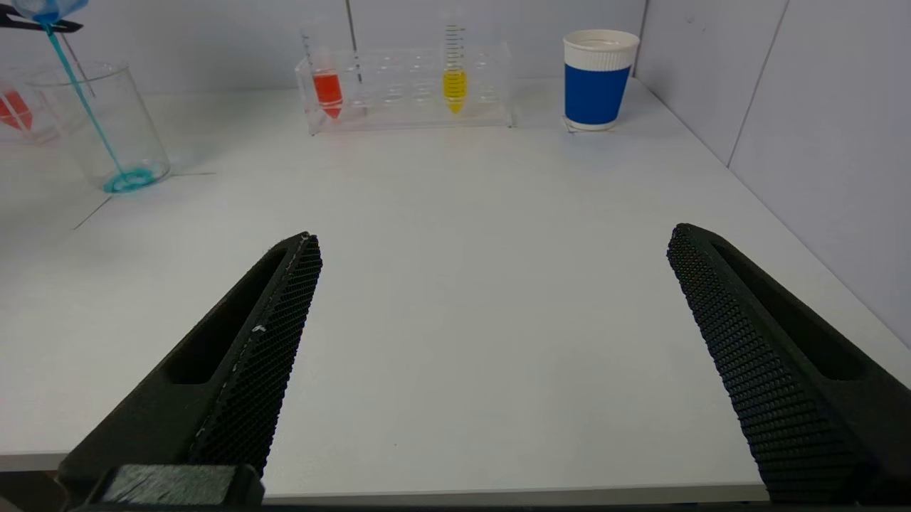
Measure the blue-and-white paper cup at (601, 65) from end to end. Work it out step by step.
Physical span ~ 10.7 cm
Edges: (601, 29), (602, 129)
Span in pixels = sqrt((602 - 601)**2 + (129 - 29)**2) = 100 px
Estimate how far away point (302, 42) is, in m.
0.642
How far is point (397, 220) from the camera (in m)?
0.389
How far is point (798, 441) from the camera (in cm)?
7.6
